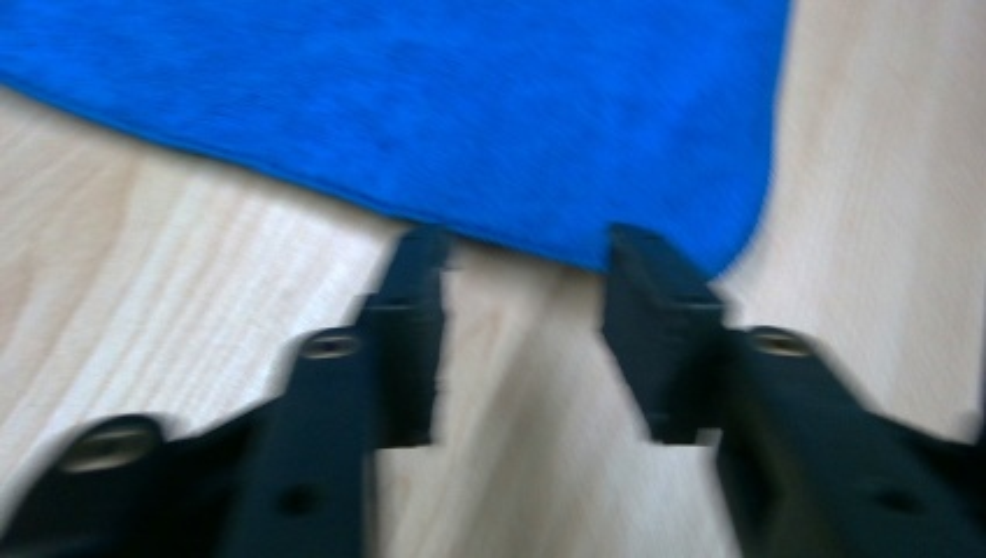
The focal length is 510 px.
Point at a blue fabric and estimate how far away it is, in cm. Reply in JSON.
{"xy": [529, 122], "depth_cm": 17.1}
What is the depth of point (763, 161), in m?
0.162
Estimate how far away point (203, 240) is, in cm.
15.1
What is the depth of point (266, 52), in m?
0.184
